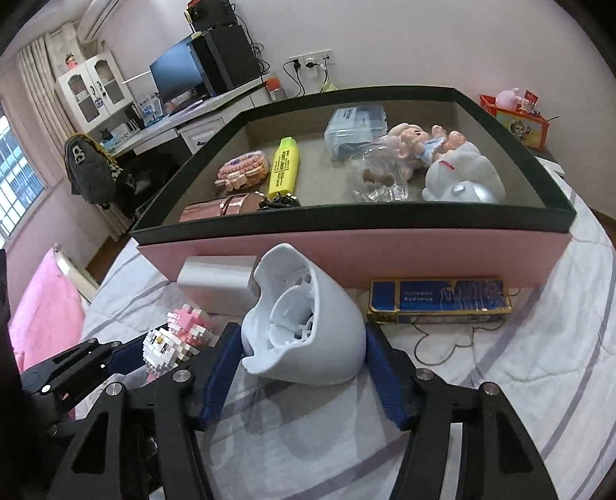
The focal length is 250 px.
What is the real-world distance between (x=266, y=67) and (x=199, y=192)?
1.340 meters

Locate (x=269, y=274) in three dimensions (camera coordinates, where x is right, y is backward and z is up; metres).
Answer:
(-0.017, -0.105, -0.010)

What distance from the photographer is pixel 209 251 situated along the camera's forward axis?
13.5 centimetres

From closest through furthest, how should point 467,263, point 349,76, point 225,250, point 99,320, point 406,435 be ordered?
1. point 406,435
2. point 467,263
3. point 225,250
4. point 99,320
5. point 349,76

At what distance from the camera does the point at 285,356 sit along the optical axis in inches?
3.11

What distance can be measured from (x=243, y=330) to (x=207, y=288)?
37 mm

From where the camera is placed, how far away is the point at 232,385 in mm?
114

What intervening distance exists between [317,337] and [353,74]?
1.345m

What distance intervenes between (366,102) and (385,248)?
230mm

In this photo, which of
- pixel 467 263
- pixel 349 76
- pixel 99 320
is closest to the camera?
pixel 467 263

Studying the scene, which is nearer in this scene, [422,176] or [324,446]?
[324,446]

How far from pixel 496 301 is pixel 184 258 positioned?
186 mm

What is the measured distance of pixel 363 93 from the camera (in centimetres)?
24.5

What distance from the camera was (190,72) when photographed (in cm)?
108.4

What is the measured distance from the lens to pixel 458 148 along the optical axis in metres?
0.121

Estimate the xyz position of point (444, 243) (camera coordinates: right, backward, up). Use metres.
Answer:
(0.061, -0.097, 0.004)

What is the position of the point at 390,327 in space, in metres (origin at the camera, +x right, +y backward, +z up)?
(0.043, -0.117, -0.039)

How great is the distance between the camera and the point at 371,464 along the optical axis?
0.073 meters

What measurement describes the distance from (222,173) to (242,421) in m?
0.212

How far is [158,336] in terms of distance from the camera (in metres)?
0.114

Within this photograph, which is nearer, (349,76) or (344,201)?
(344,201)

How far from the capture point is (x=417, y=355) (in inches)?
4.07
